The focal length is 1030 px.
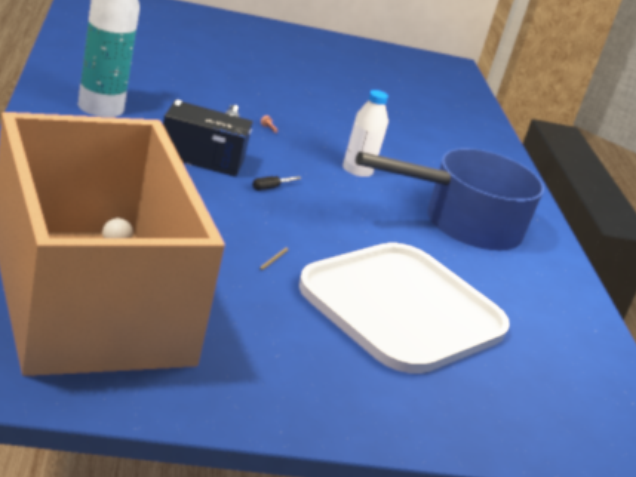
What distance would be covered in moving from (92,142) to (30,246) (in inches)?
10.86

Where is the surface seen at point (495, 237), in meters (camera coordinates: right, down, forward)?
(0.281, -0.001, 1.614)

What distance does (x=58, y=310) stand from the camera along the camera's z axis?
1093mm

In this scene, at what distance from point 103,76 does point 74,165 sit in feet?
1.26

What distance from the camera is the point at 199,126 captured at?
1.60m

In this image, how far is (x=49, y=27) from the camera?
6.515ft

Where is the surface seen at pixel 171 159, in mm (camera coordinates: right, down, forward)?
(-181, -98, 1266)

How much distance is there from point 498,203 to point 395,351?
0.37 m

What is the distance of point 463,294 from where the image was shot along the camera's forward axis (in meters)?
1.48

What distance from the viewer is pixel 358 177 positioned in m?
1.74

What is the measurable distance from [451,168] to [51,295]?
827 millimetres

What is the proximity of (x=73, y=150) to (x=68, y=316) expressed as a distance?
295 millimetres

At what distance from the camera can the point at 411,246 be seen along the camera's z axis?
157.6 cm

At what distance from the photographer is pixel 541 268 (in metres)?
1.61

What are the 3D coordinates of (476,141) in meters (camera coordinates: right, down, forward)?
(0.310, -0.190, 2.000)

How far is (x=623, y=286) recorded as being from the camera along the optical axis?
2.72 meters

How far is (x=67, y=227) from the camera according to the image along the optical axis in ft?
4.51
